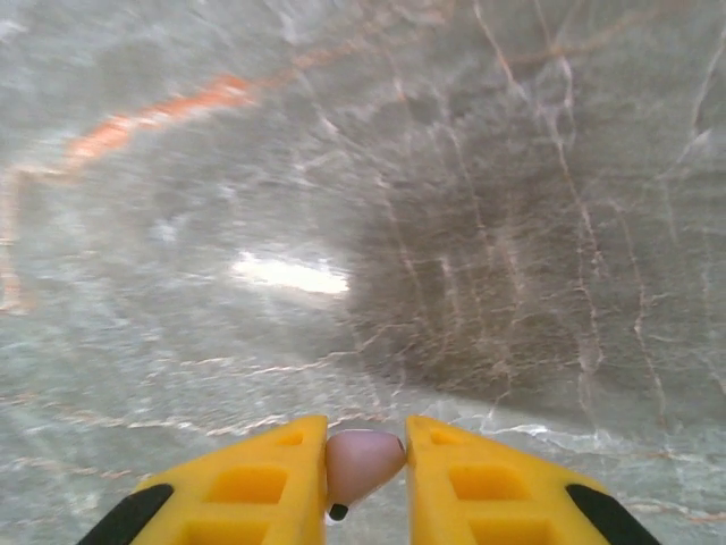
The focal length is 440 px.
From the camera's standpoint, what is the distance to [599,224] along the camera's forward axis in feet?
0.268

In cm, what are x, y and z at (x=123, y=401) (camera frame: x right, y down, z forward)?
(-7.6, 4.1, 13.7)

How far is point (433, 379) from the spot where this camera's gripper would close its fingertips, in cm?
2.0

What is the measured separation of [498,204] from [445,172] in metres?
0.012

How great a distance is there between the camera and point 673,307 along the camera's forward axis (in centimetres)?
8.3

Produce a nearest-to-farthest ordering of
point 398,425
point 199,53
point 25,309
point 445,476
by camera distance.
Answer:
point 445,476 → point 199,53 → point 398,425 → point 25,309

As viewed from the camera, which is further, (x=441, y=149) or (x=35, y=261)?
(x=35, y=261)

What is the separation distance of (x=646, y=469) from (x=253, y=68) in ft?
0.393

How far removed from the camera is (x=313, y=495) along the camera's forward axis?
0.066 m

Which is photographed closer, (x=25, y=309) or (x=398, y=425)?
(x=398, y=425)

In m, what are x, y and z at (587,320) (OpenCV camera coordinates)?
(0.044, 0.010, 0.089)

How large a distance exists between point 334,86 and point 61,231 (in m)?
0.086

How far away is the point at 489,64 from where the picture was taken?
3.02 inches

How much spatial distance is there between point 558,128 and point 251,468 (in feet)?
0.254

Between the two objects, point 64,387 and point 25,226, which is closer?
point 25,226

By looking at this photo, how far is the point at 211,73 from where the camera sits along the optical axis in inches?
3.57

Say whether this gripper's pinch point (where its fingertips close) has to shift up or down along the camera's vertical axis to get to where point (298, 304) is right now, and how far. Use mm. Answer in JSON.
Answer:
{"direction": "up", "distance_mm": 27}

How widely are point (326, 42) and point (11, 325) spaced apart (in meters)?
0.132

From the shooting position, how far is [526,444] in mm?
103

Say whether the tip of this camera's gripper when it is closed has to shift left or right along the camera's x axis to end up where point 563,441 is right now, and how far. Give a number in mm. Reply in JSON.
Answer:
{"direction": "right", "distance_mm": 44}

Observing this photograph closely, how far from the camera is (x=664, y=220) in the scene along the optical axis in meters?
0.078

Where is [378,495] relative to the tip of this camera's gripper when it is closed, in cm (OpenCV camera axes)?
(0.3, 2.8, 2.9)

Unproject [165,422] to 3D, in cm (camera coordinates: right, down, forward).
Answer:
(-6.2, 4.7, 13.5)

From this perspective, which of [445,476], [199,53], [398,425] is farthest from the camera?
[398,425]

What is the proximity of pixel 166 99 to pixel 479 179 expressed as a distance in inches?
2.71

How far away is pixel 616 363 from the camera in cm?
9.0

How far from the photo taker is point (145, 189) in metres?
0.105
